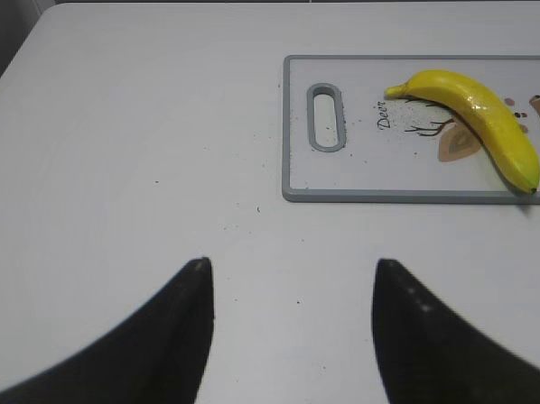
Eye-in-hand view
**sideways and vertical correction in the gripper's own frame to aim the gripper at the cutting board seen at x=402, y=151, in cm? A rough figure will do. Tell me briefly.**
You'd move 12 cm to the right and 6 cm down.

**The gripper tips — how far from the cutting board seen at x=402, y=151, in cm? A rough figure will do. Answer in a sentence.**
The distance from the fingertips to the cutting board seen at x=402, y=151 is 36 cm.

